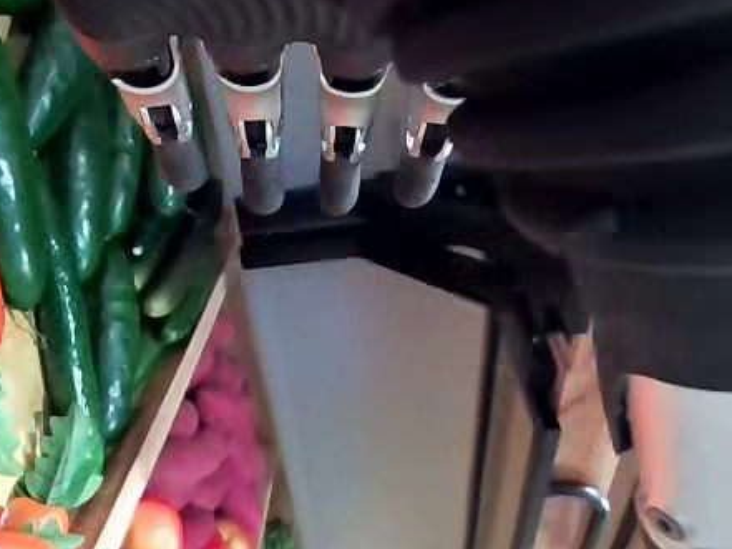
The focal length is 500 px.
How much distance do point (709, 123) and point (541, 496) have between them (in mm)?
635

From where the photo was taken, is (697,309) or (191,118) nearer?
(697,309)

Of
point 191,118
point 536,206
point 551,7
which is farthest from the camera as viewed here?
point 191,118

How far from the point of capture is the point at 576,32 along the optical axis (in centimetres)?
5.3

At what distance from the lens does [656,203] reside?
0.063m

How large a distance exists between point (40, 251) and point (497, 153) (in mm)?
346

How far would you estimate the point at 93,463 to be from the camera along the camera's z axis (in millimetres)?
329

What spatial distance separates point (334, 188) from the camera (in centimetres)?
19.2

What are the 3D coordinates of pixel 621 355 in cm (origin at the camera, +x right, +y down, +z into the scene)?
(4.6, 1.5, 9.2)

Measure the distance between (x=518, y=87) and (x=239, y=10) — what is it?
0.145ft

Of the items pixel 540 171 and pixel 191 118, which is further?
pixel 191 118

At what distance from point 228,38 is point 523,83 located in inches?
1.96

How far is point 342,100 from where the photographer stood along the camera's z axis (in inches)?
5.70

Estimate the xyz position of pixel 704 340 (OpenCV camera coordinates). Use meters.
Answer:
(0.050, 0.010, 0.075)

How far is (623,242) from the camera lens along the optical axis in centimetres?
6.7

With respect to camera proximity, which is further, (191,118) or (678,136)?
(191,118)

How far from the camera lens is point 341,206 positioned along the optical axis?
20.1cm

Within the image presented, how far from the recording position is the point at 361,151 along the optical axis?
171 millimetres

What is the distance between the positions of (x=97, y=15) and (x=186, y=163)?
7.9 cm

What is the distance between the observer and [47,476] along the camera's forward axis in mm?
301

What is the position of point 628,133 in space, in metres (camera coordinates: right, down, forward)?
(0.029, -0.016, 0.056)

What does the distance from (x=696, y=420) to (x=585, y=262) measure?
4.3 centimetres

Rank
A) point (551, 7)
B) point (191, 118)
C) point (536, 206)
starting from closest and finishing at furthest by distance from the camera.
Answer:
point (551, 7) < point (536, 206) < point (191, 118)
